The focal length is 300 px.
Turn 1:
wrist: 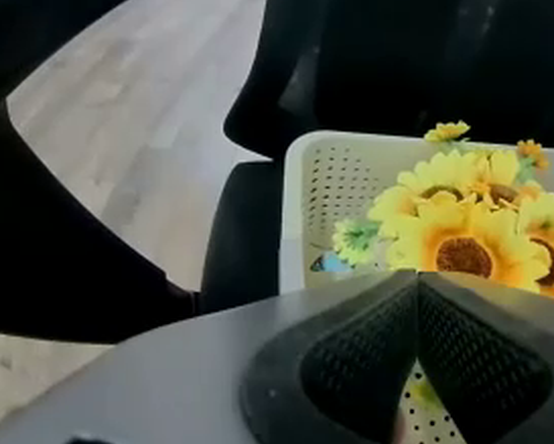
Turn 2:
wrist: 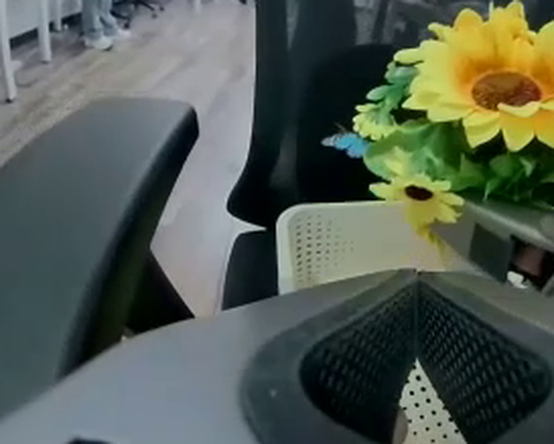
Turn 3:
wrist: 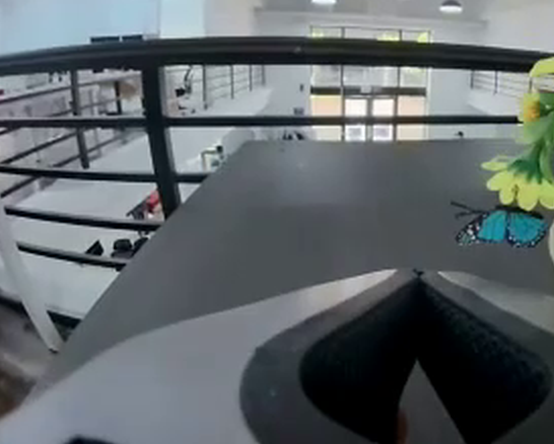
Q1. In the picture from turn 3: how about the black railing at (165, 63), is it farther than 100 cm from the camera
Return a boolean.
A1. false

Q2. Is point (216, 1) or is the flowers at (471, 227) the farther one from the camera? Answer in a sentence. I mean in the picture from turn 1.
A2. Of point (216, 1) and the flowers at (471, 227), the camera is farther from point (216, 1).

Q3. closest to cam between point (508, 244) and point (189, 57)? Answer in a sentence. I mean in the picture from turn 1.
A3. Of point (508, 244) and point (189, 57), the lower depth value goes to point (508, 244).

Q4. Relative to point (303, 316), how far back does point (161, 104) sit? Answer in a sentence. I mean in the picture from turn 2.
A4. Taking point (303, 316) as the reference, point (161, 104) is farther away by 12.8 cm.

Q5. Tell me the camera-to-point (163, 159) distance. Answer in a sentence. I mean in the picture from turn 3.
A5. The distance from the camera to point (163, 159) is 99.1 cm.

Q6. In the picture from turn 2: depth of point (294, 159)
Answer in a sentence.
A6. Point (294, 159) is at a depth of 42.0 cm.

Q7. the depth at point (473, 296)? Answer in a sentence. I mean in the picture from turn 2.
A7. Measured from the camera, point (473, 296) is 8.1 cm away.

